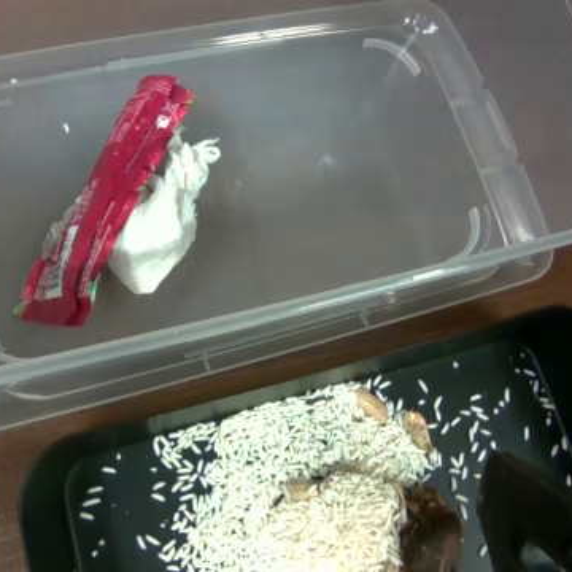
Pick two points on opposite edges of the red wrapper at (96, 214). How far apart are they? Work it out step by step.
Physical size: about 12.9 cm
Endpoints: (44, 322), (164, 76)
Size in the image = sqrt((164 - 44)^2 + (322 - 76)^2) = 274 px
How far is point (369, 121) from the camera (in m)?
0.296
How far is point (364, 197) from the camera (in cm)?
28.2
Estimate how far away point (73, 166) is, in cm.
26.6
